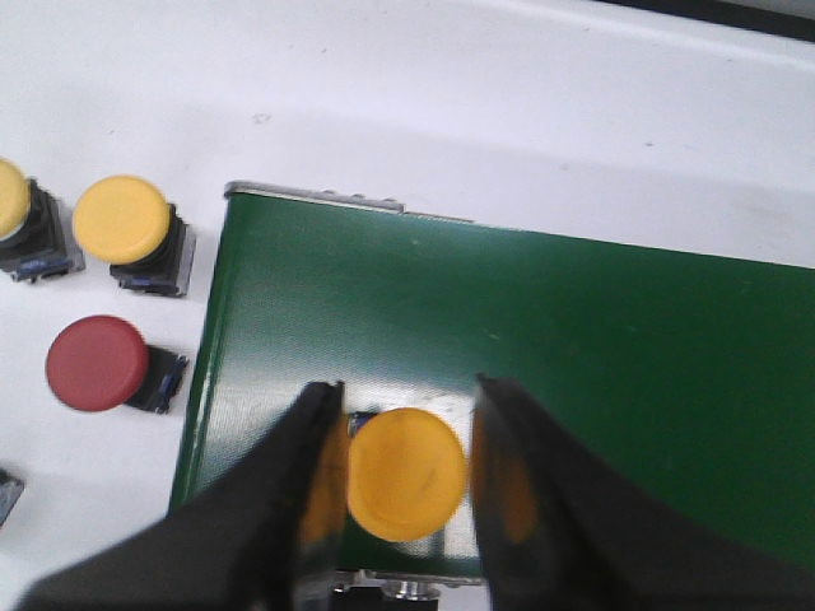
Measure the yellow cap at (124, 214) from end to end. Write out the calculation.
Physical span ≈ 3.6 cm
Edges: (95, 255), (147, 182)
Apparent span = √((147 - 95)² + (255 - 182)²) = 90 px
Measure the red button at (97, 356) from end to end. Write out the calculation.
Physical span ≈ 3.7 cm
Edges: (97, 316), (97, 410)
Apparent span = 410 - 316 = 94 px
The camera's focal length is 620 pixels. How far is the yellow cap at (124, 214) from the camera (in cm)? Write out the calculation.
Distance from the camera = focal length × physical span / apparent span = 620 × 3.6 / 90 = 24.8 cm
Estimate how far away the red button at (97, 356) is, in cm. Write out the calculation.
Distance from the camera = focal length × physical span / apparent span = 620 × 3.7 / 94 = 24.4 cm
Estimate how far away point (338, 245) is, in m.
0.273
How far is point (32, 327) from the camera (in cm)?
31.4
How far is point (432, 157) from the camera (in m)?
0.362
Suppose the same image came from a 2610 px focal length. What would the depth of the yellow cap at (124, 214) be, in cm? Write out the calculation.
Distance from the camera = focal length × physical span / apparent span = 2610 × 3.6 / 90 = 104.4 cm
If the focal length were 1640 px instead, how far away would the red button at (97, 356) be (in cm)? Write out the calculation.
Distance from the camera = focal length × physical span / apparent span = 1640 × 3.7 / 94 = 64.6 cm
